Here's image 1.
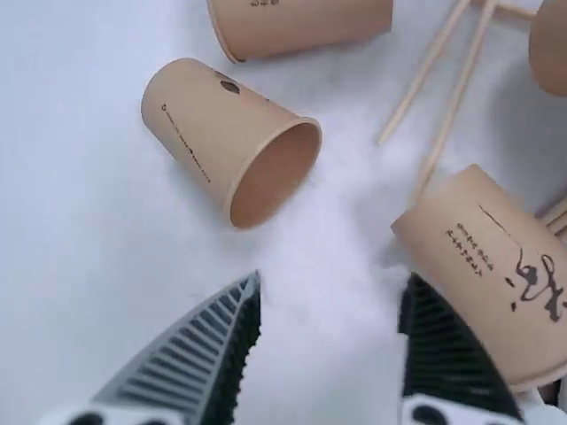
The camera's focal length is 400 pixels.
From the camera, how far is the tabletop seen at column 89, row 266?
12.3 inches from the camera.

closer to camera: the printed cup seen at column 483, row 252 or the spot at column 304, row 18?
The printed cup seen at column 483, row 252.

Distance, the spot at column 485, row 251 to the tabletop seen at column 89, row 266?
Somewhere around 11.0 inches.

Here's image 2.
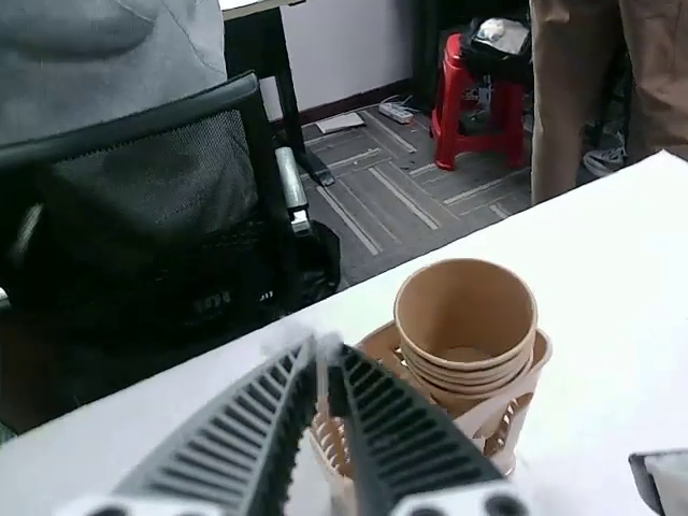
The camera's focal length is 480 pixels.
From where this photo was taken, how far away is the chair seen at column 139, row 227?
26.5 inches or so.

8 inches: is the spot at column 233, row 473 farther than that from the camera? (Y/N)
N

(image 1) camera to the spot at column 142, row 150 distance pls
11.4 inches from the camera.

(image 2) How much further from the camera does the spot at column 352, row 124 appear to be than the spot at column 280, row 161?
Estimated 52.1 inches.

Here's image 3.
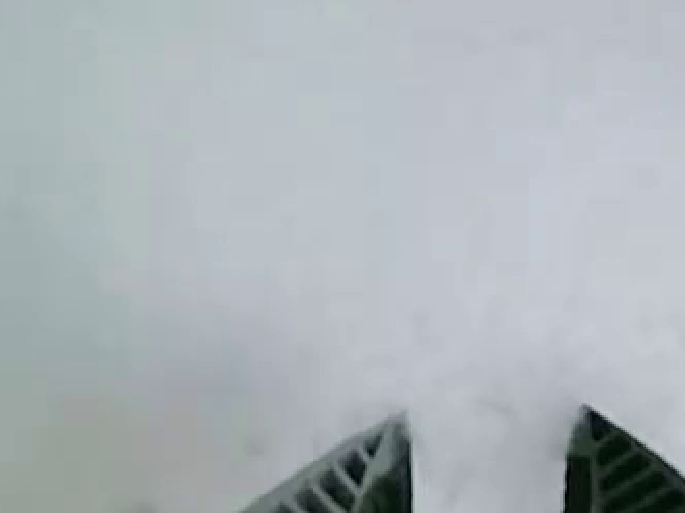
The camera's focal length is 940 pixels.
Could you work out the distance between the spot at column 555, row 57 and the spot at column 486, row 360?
Roughly 5.1 inches.

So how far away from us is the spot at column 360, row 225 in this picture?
About 11.9 inches from the camera.

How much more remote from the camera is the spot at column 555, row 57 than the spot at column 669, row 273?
I'd say 2.2 inches.

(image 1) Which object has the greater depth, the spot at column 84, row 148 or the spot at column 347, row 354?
Probably the spot at column 84, row 148.

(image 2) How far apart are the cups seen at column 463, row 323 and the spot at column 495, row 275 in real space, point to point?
That's roughly 1.7 inches.

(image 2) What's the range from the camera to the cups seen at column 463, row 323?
It's about 12.4 inches away.

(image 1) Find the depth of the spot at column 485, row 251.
It's 6.6 inches away.

